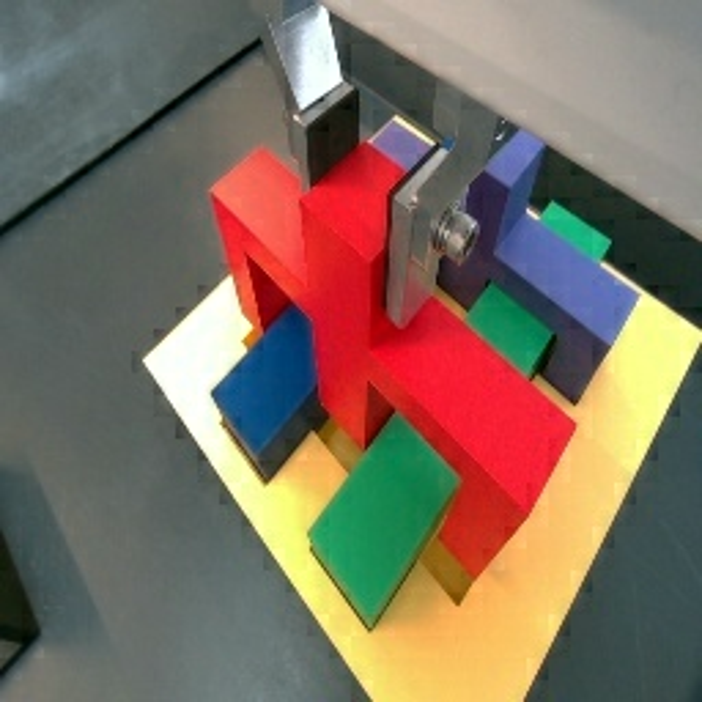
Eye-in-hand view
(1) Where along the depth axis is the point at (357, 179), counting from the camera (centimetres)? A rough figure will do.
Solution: 14 centimetres
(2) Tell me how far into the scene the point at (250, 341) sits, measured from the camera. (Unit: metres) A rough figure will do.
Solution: 0.26 metres
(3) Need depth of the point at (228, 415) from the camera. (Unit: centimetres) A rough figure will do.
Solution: 20 centimetres
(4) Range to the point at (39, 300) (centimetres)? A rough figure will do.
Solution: 34 centimetres
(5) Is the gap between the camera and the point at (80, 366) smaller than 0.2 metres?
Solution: No
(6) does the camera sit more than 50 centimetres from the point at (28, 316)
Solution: No
